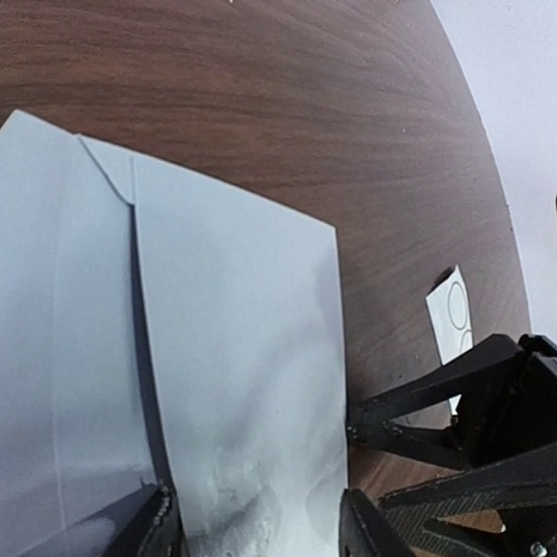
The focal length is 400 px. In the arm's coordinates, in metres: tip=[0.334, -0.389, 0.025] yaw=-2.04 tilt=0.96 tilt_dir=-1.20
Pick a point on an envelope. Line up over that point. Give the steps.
Envelope: at (119, 326)
Spot straight below the gripper: (221, 497)
Error right in the picture ≈ -0.033 m
Error up in the picture ≈ 0.045 m
Picture right, in the arm's axes = (cos(yaw), sin(yaw)) = (cos(-2.04), sin(-2.04)) = (-0.452, -0.892)
Picture up, in the arm's axes = (-sin(yaw), cos(yaw)) = (0.892, -0.452)
Move = error right × picture right + error up × picture up = -0.033 × (-0.452, -0.892) + 0.045 × (0.892, -0.452) = (0.055, 0.009) m
Target = tip + move = (0.334, -0.389) + (0.055, 0.009) = (0.389, -0.380) m
Distance to move = √(0.055² + 0.009²) = 0.056 m
Already lined up (within 0.02 m)? 0.056 ≥ 0.02, so no
